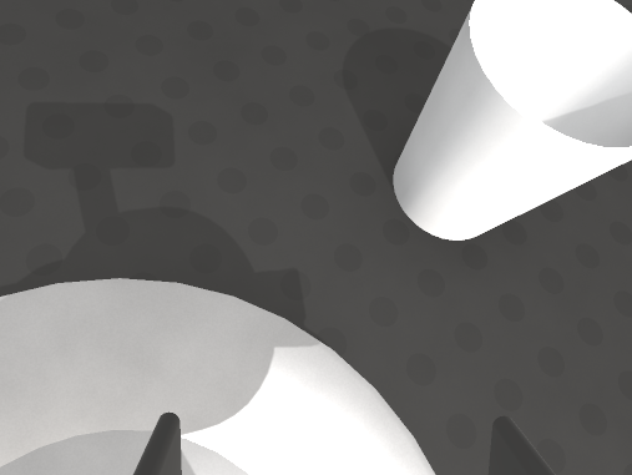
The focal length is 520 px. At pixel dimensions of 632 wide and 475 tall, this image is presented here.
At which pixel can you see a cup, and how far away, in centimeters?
[552,75], 24.4 centimeters

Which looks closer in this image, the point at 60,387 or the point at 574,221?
the point at 60,387

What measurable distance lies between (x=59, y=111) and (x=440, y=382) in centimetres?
22.1

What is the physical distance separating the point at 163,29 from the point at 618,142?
0.228 metres

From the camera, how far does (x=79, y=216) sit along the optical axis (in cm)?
22.8

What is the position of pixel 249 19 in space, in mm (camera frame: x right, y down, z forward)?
(-39, -127, 300)

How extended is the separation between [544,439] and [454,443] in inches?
1.75

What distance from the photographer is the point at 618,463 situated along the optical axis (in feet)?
0.811

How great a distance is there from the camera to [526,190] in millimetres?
209

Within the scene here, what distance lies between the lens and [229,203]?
9.84 inches

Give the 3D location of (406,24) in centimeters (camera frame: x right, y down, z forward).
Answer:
(5.7, -13.4, 33.1)

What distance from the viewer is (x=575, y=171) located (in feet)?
0.627

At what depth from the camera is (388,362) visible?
0.782 ft

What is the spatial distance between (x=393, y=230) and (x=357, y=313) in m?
0.050

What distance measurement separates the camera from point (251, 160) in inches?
10.34

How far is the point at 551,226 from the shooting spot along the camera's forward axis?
0.294 m
